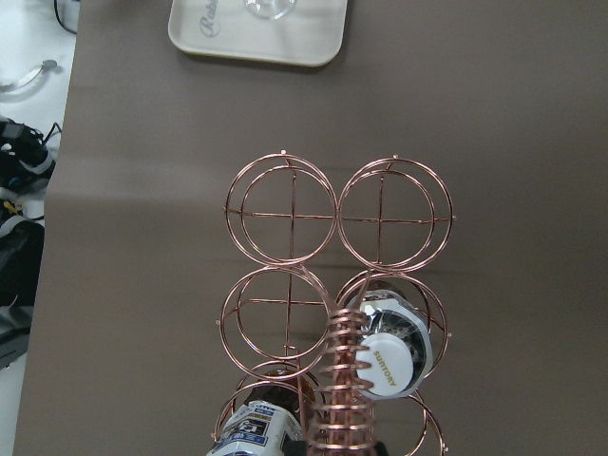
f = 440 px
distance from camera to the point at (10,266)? about 0.532 m
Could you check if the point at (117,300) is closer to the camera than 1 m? yes
